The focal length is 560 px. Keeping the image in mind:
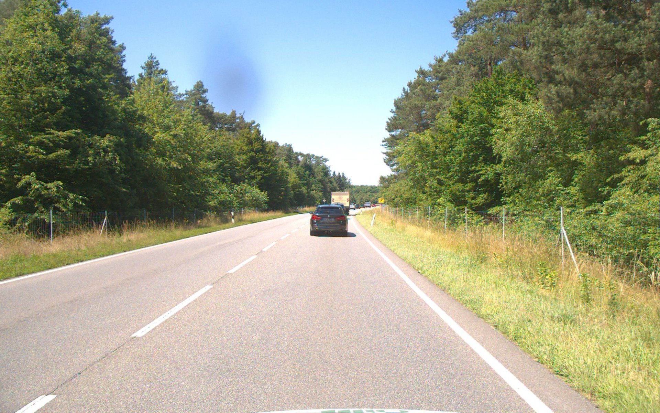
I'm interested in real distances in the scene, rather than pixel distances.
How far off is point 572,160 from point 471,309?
18.2 m

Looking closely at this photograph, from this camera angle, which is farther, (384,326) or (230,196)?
(230,196)

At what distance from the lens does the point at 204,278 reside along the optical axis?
11337 mm

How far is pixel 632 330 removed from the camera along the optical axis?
674 centimetres

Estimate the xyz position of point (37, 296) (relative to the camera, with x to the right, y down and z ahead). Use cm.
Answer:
(-483, 144, 901)

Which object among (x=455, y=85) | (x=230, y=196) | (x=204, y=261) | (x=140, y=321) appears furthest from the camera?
(x=230, y=196)

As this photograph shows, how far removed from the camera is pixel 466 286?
31.7 feet

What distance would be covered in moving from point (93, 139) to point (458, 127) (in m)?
26.1

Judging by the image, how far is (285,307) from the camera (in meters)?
8.33

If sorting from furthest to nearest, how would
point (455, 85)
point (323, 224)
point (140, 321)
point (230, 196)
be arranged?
point (230, 196), point (455, 85), point (323, 224), point (140, 321)

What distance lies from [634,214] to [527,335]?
9.12 metres

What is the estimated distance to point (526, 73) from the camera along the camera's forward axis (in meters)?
22.0

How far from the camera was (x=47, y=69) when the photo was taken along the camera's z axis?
26.8 meters

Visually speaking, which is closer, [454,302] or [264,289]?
[454,302]

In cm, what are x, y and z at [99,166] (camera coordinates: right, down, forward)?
(-1140, -168, 2679)

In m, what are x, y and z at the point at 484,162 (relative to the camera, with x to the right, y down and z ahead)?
(9.84, -2.54, 36.58)

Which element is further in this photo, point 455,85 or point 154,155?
point 455,85

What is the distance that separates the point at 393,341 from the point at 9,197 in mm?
25730

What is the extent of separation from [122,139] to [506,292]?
1090 inches

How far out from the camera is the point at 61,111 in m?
27.6

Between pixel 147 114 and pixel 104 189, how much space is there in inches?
460

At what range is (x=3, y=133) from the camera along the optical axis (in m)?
24.1

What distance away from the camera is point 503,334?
6.68 meters
